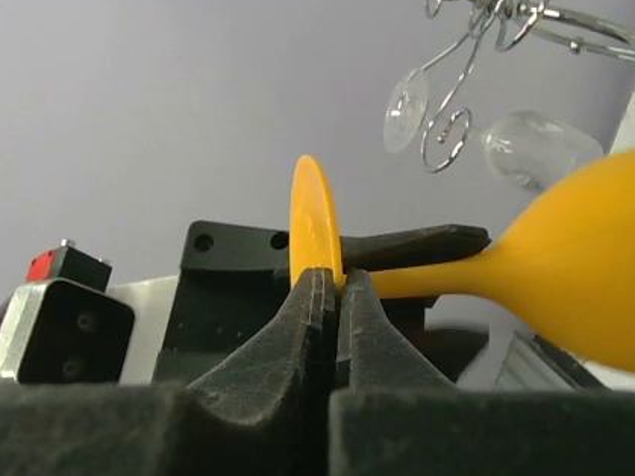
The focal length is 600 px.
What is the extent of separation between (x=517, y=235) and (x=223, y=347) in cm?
11.7

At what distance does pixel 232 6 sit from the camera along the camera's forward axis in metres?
0.68

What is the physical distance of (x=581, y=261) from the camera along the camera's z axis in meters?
0.15

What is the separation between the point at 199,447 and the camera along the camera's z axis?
41 mm

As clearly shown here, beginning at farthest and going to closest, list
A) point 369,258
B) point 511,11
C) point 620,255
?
point 511,11, point 369,258, point 620,255

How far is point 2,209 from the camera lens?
70.9 centimetres

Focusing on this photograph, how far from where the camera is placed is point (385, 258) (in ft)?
0.61

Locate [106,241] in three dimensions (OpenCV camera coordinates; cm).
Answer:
(-25.1, 0.3, 73.4)

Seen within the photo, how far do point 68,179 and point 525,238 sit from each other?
0.65m

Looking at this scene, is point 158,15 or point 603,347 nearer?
point 603,347

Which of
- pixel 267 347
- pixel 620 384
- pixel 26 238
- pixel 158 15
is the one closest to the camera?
pixel 267 347

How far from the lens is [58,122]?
691 millimetres

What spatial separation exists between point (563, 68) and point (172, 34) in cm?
48.8

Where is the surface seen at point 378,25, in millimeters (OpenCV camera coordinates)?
(74, -258, 702)

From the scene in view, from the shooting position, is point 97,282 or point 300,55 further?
point 300,55

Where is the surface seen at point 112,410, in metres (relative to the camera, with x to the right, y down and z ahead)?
(-0.011, 0.010, 0.035)

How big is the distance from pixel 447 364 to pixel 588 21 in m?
0.30

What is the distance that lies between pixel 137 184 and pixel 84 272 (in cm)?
50.5

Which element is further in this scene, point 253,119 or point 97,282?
point 253,119

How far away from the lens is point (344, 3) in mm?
692

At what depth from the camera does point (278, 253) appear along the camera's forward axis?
8.75 inches

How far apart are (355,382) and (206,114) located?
0.66 m

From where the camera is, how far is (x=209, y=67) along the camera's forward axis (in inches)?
27.32
